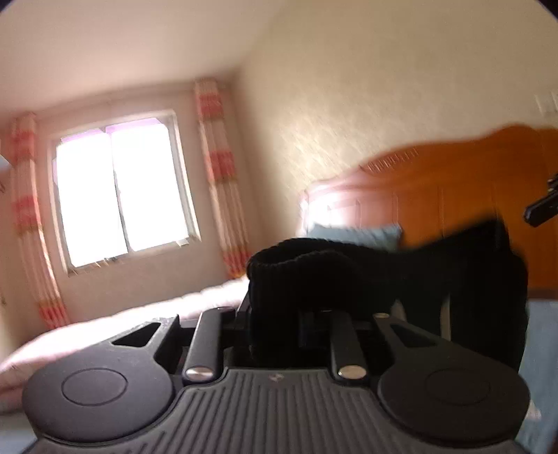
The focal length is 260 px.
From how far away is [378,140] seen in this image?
1212 mm

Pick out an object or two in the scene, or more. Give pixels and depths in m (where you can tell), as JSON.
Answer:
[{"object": "black knit garment", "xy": [348, 275]}, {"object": "wooden headboard", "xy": [453, 181], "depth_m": 0.832}]

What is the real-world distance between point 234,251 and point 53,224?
1793 mm

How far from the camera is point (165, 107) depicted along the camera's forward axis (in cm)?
227.5

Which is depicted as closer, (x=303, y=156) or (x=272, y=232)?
(x=303, y=156)

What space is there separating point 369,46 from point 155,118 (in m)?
2.15

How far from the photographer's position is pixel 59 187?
1820mm

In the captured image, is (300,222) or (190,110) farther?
(190,110)

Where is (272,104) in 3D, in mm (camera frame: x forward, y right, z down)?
(1933, -22, -1063)

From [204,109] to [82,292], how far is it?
6.884ft

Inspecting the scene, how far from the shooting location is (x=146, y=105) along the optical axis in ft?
7.18

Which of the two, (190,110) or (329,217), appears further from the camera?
(190,110)

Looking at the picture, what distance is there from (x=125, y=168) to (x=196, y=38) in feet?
4.55

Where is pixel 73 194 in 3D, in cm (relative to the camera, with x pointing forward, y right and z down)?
(191.3, -192.7, -39.0)

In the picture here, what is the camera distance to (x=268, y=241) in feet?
8.43

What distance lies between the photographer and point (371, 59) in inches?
41.94

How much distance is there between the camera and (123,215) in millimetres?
2197

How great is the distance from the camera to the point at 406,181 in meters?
1.06
